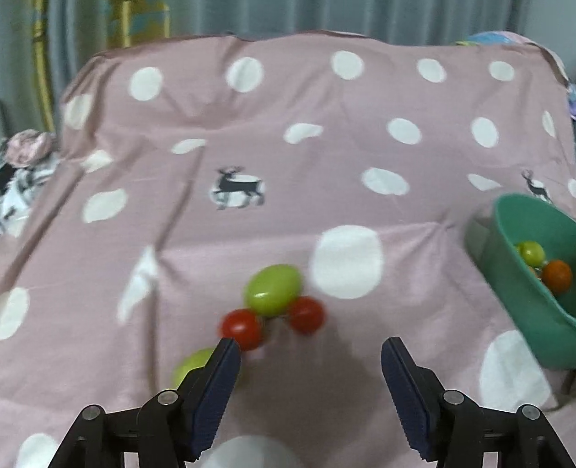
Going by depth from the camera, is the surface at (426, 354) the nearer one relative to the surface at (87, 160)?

Yep.

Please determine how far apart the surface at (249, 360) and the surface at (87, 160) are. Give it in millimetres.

480 mm.

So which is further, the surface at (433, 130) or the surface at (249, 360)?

The surface at (433, 130).

